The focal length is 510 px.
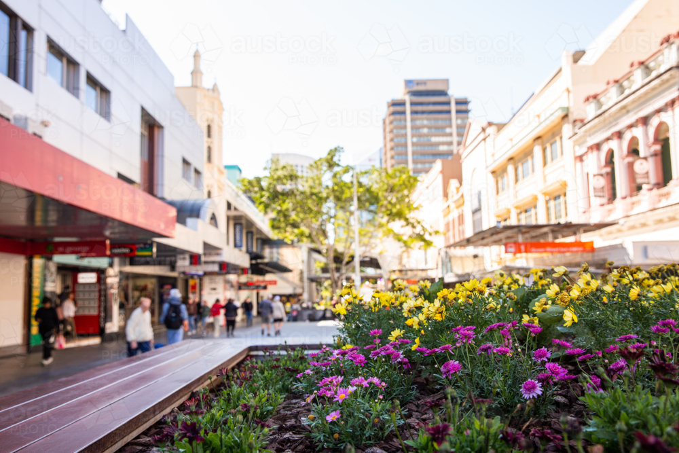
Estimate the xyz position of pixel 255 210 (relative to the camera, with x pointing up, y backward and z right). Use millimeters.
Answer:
(1282, -41656, -6884)

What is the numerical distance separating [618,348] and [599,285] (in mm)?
1532

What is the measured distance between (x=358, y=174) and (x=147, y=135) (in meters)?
11.2

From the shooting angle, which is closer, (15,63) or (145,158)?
(15,63)

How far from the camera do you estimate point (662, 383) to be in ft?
7.16

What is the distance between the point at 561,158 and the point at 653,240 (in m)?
8.19

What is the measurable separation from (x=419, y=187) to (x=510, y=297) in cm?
5842

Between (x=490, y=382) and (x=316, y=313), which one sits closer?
(x=490, y=382)

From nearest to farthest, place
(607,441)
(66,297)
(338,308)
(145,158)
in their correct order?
1. (607,441)
2. (338,308)
3. (66,297)
4. (145,158)

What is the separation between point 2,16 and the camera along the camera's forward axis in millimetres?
11734

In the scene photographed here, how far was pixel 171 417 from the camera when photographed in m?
3.79

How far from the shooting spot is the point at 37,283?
15828 mm

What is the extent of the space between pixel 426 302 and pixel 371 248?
2588 cm

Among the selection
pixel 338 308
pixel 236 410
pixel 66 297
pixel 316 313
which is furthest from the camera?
pixel 316 313

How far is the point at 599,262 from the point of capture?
57.7 ft

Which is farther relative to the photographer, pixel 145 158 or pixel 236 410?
pixel 145 158

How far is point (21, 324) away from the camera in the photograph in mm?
14930

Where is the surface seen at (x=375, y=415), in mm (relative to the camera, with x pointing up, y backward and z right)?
(-1108, -2969, 213)

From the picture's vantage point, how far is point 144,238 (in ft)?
49.7

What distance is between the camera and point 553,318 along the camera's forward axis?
13.2ft

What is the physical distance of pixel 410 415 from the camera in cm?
341

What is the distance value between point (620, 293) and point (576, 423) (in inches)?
91.3

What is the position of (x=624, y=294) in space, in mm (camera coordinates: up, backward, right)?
(-500, -3736, 2097)
